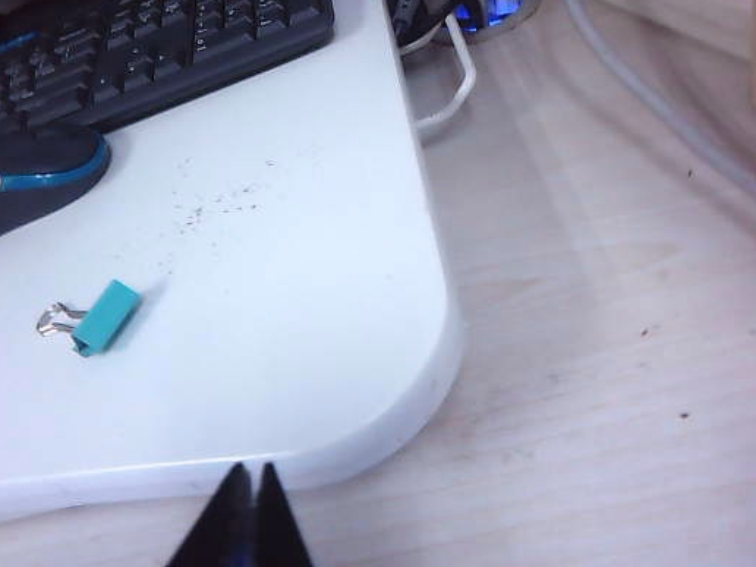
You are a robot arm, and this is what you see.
Input: If the photo were rotated 180 degrees, which side would the power strip end up on, left or right?
Output: left
Input: Is the power strip the wrong answer to 'which is more to the right in this image, the power strip or the blue mouse?'
Output: no
